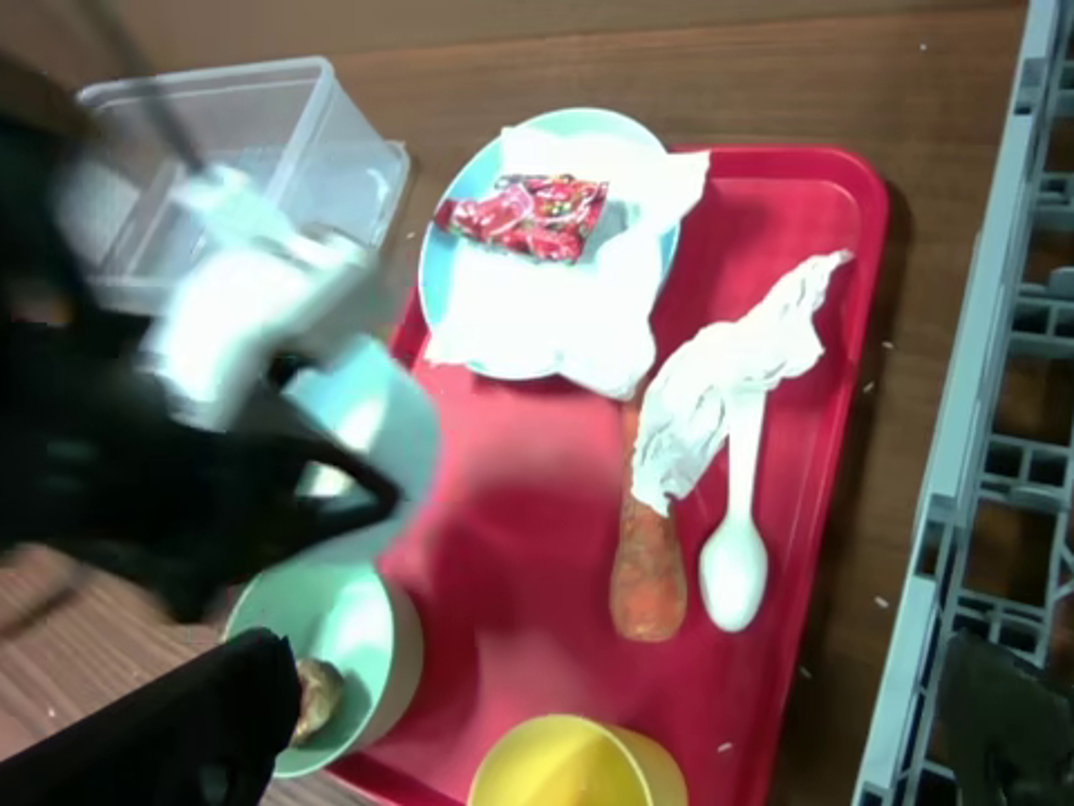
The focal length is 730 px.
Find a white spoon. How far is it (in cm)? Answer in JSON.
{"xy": [732, 556], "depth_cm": 35.5}
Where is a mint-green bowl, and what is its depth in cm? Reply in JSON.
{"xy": [330, 605], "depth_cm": 43.5}
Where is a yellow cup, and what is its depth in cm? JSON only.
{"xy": [567, 762], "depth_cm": 30.6}
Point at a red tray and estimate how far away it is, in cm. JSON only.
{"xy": [502, 556], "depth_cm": 41.2}
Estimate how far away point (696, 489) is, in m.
0.38
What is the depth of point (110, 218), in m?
0.65
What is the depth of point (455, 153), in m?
0.56
